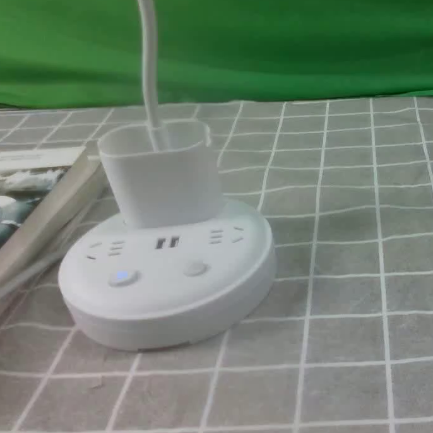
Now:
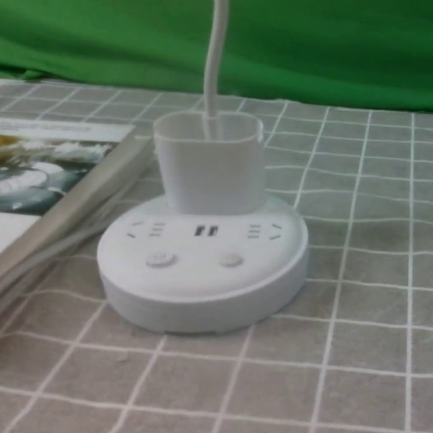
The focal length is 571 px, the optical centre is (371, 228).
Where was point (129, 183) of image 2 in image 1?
[87, 205]
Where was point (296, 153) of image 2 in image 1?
[257, 153]
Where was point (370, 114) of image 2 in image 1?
[327, 105]
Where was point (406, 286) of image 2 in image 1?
[378, 273]
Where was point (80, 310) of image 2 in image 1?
[49, 340]
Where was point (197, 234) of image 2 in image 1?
[158, 247]
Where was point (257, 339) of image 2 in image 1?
[232, 346]
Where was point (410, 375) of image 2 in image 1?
[389, 363]
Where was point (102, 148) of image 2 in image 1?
[54, 173]
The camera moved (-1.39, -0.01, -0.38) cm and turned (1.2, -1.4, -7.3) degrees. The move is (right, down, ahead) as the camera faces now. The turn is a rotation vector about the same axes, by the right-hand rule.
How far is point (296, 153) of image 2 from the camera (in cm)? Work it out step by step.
Same point in image 1: (257, 153)
Lens distortion: small
Without the rotation = (257, 153) rotated by (-1.2, 1.4, 7.3) degrees = (281, 153)
Disparity in x = 281 - 296 = -15 px
Pixels from centre = 281 - 371 = -90 px
Depth = (focal length × move right - pixels from centre × move ahead) / disparity = (571 × (-1.39) - (-90) × (-0.38)) / (-15) = (-793.69 - 34.2) / (-15) = -827.89 / (-15) = 55.2 cm
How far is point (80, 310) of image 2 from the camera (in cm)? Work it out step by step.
Same point in image 1: (49, 340)
Lens distortion: small
Without the rotation = (49, 340) rotated by (-1.2, 1.4, 7.3) degrees = (54, 310)
Disparity in x = 54 - 80 = -26 px
Pixels from centre = 54 - 371 = -317 px
Depth = (focal length × move right - pixels from centre × move ahead) / disparity = (571 × (-1.39) - (-317) × (-0.38)) / (-26) = (-793.69 - 120.46) / (-26) = -914.15 / (-26) = 35.2 cm
